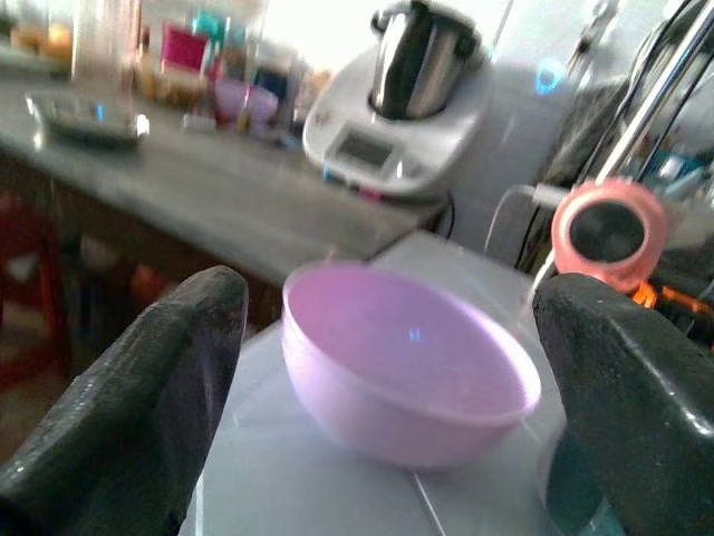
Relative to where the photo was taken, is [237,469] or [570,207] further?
[570,207]

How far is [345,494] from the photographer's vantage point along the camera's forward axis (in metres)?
0.207

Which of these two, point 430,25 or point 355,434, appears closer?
point 355,434

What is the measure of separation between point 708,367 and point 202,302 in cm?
7.7

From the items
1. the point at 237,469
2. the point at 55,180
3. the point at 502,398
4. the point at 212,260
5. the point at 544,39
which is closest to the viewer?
the point at 237,469

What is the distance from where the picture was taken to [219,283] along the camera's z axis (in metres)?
0.087

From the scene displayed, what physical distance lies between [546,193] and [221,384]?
29.37 inches

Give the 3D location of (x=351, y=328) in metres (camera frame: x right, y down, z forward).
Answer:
(-0.002, 0.042, 0.283)

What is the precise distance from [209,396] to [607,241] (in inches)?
24.36

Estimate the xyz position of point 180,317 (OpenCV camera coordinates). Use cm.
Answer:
(-2.7, 0.9, 7.0)

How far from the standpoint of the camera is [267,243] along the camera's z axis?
1.494ft

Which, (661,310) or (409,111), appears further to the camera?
(409,111)

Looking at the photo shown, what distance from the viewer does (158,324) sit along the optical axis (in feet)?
0.223

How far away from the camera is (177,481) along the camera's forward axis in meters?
0.069

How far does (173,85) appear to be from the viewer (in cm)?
91.0

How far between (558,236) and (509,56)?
530 mm

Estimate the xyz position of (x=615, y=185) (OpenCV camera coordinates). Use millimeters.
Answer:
(334, -96, 575)

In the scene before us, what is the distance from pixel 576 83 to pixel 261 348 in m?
0.915

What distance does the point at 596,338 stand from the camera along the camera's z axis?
77 mm

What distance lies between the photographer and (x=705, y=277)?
1.975 feet

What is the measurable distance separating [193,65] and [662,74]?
3.104ft

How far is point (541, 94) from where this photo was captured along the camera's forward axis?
0.944 meters

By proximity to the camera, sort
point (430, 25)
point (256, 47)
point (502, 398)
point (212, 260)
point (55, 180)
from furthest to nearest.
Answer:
point (256, 47)
point (430, 25)
point (55, 180)
point (212, 260)
point (502, 398)
